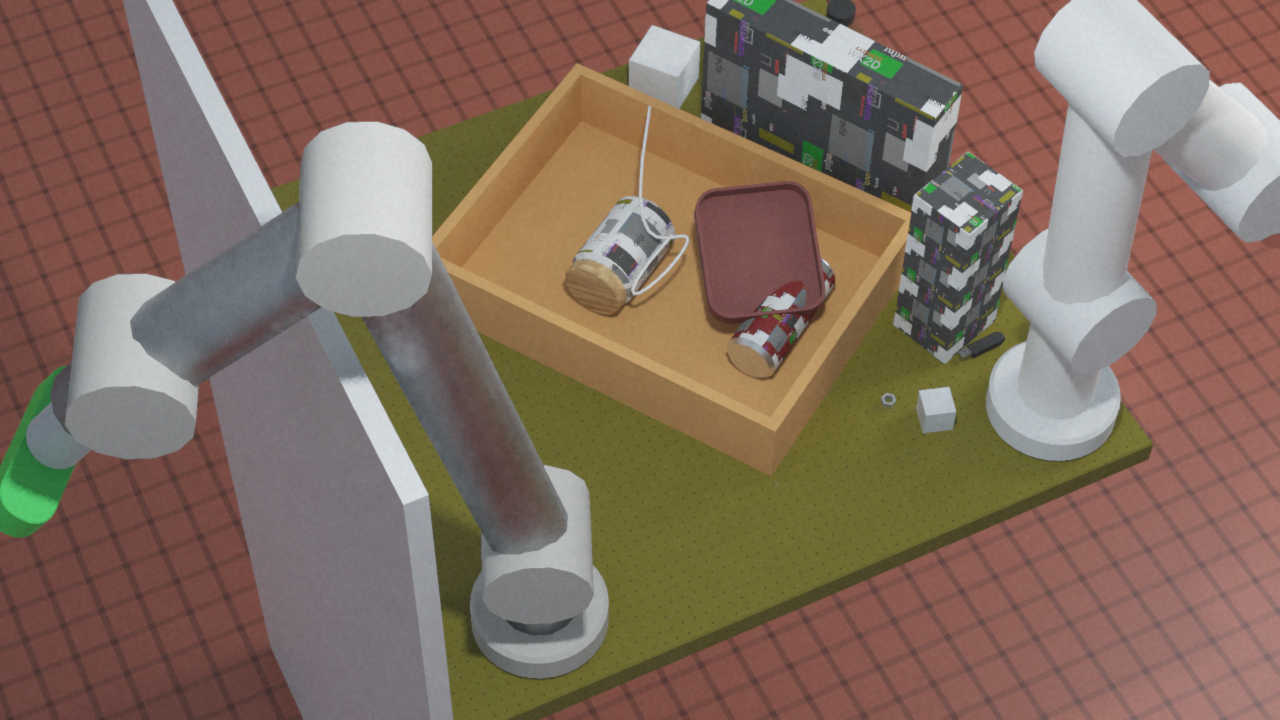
Behind the point at (1114, 348), at a greater camera distance, sits the point at (1019, 235), by 1.44 m.
The estimated depth of the box at (827, 97) from the camera is 2.37 m.
The tray at (757, 248) is at a depth of 2.36 m.
From the lens, the jar at (618, 255) is about 2.35 m away.
Seen from the camera, the point at (493, 546) lies at a depth of 2.04 m.
The point at (778, 271) sits 2.36 m from the camera.
